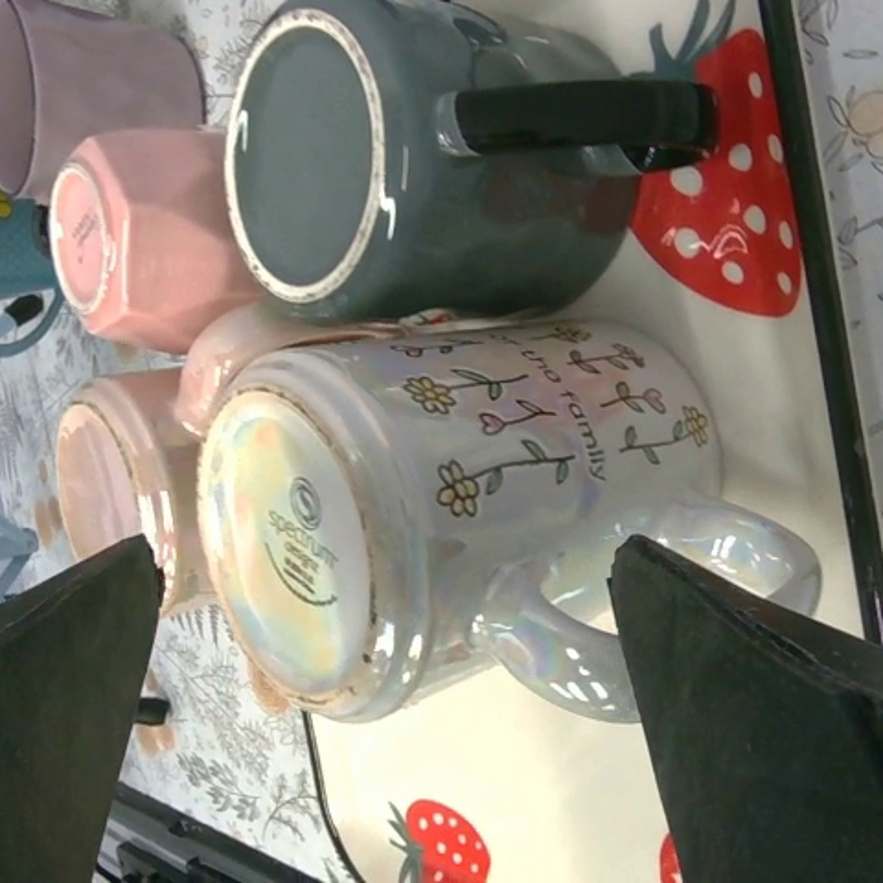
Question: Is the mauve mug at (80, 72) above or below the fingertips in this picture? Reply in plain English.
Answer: In the picture, the mauve mug at (80, 72) is above the fingertips.

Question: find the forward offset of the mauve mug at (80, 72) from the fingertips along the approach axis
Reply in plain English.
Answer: Looking down the gripper's axis, the fingertips are behind the mauve mug at (80, 72) by 27.3 centimetres.

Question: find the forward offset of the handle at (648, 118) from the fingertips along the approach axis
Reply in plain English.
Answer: Looking down the gripper's axis, the fingertips are behind the handle at (648, 118) by 8.7 centimetres.

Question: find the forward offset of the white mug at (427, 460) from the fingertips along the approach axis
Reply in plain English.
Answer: Looking down the gripper's axis, the fingertips are behind the white mug at (427, 460) by 1.6 centimetres.

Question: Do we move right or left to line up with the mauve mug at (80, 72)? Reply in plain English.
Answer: With the gripper as reference, the mauve mug at (80, 72) sits to the left.

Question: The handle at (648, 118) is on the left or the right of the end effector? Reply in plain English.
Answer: To bring the tool in line with the handle at (648, 118), nudge it right.

